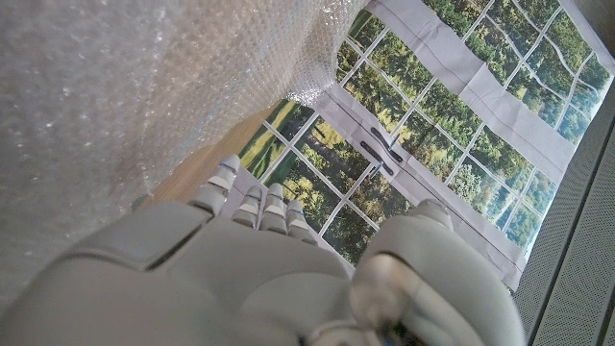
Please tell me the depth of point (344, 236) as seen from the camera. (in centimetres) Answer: Approximately 57.0 cm.
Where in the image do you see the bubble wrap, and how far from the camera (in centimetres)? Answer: (126, 107), 14.6 cm
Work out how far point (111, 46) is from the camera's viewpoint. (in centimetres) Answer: Approximately 11.4 cm.
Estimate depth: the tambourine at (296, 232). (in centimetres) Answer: Tambourine not visible.
